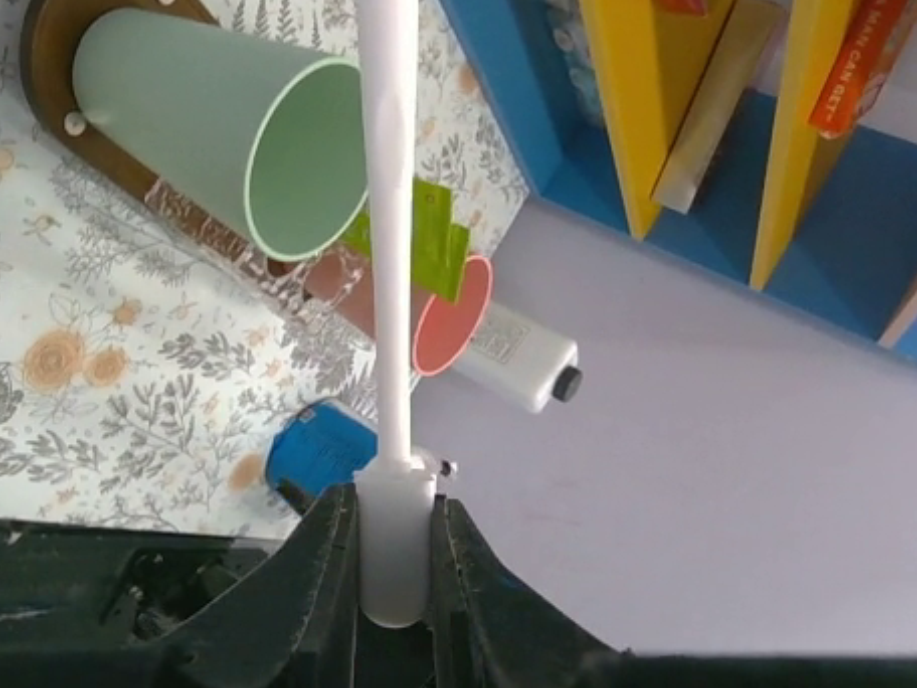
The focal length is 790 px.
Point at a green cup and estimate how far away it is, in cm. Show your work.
Pixel: (250, 121)
Edge pixels: (201, 203), (243, 35)
Size in pixels = sqrt((243 - 201)^2 + (203 - 35)^2) = 173 px
Real size: about 7.0 cm
Depth = focal length * real size / size in pixels = 790 * 7.0 / 173 = 32.0 cm
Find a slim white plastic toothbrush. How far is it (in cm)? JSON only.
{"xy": [393, 487], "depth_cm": 14.0}
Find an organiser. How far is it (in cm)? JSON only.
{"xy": [889, 236], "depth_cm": 77.1}
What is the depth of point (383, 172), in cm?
10.6
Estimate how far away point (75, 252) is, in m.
0.444
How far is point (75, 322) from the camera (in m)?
0.469
